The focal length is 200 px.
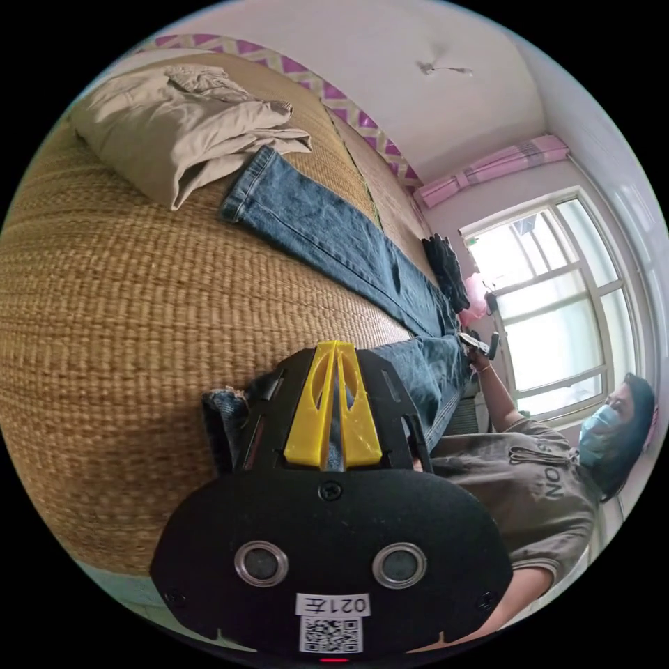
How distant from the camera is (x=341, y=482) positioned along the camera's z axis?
49mm

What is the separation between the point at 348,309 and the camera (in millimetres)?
285

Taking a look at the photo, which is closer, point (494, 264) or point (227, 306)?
point (227, 306)

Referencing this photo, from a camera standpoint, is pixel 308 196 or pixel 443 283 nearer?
pixel 308 196

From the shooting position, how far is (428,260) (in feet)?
3.37

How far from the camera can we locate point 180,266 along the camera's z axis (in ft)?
0.42

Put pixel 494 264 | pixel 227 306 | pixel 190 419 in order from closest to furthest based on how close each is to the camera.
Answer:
pixel 190 419
pixel 227 306
pixel 494 264

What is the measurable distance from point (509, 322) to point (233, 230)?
2.58 metres

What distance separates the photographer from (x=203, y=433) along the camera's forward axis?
114 millimetres

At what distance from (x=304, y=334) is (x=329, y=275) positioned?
10.6 cm

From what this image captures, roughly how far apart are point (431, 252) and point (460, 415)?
5.290ft

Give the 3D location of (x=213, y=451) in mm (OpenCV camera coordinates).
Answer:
(-91, 81, 114)

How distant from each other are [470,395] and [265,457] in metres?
2.24

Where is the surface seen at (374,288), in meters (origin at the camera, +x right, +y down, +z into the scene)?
(0.071, -0.098, 0.359)

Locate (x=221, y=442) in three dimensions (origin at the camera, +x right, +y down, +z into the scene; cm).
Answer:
(-8.6, 7.6, 12.0)

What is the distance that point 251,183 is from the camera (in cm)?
18.5

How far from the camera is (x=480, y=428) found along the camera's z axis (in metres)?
1.55

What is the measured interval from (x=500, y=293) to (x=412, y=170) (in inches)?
73.03

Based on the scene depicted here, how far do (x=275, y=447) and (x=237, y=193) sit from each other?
0.25 metres

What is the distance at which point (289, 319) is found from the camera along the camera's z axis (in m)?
0.20

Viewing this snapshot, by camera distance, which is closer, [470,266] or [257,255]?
[257,255]

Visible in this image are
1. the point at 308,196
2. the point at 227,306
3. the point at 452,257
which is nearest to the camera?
the point at 227,306

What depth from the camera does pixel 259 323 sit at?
0.17 m
